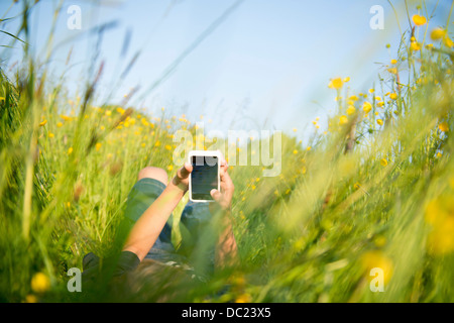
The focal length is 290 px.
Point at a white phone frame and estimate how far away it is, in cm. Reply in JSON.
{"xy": [204, 154], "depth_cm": 61.4}
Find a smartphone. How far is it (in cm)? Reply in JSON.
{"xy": [204, 175], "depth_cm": 62.7}
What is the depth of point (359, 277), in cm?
28.7
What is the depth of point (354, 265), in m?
0.29
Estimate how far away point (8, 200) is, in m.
0.31
